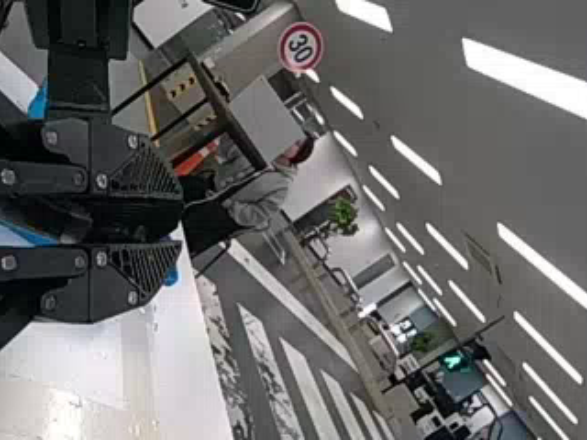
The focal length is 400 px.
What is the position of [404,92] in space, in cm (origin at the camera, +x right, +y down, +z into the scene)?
(140.5, -161.5, 497.5)

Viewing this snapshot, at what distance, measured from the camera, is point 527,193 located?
3740 mm

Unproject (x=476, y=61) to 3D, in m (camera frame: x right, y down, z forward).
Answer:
(1.456, -1.267, 3.107)

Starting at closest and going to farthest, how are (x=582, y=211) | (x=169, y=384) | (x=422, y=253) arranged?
(x=169, y=384) < (x=582, y=211) < (x=422, y=253)

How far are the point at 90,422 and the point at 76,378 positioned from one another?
0.045 metres

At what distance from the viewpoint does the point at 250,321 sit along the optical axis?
11.348 ft

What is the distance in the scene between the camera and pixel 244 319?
11.001 feet

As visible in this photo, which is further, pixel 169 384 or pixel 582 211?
pixel 582 211

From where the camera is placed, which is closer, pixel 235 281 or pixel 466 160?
pixel 235 281

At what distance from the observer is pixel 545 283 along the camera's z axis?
177.22 inches

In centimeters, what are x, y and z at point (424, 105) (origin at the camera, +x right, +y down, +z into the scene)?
(156.6, -137.0, 468.7)

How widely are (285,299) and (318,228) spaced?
11.733 feet

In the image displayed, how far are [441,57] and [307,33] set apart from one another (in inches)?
52.34

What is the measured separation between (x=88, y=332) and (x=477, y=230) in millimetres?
5742

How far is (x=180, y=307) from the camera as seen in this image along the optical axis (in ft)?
2.257

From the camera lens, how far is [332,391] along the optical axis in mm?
4413

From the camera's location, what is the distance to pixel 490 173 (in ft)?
13.677

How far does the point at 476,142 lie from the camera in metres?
4.067

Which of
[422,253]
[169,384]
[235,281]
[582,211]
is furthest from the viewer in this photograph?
[422,253]

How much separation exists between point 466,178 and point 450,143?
0.489 meters

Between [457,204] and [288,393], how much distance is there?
3775 mm

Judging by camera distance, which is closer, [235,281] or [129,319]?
[129,319]

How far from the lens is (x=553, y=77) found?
2398mm
